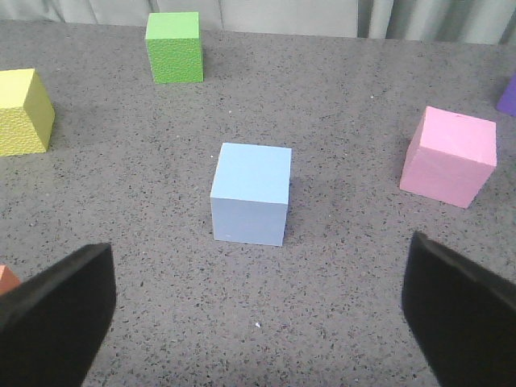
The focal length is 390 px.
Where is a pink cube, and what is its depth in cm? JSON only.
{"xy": [450, 160], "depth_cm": 34.2}
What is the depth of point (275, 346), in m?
0.29
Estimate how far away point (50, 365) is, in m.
0.07
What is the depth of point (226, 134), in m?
0.44
